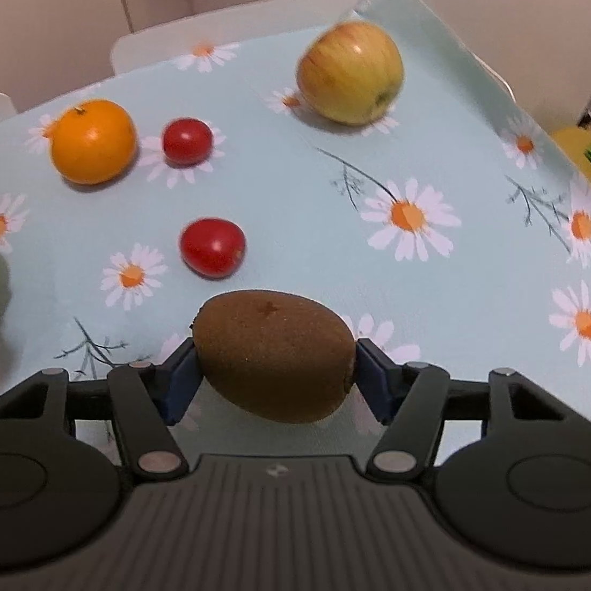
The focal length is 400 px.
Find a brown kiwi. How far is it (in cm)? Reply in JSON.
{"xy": [274, 363], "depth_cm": 11.7}
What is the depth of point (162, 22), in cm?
104.9
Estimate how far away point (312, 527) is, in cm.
4.3
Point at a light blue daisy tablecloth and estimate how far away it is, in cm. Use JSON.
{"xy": [458, 286], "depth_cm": 20.0}
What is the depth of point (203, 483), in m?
0.052
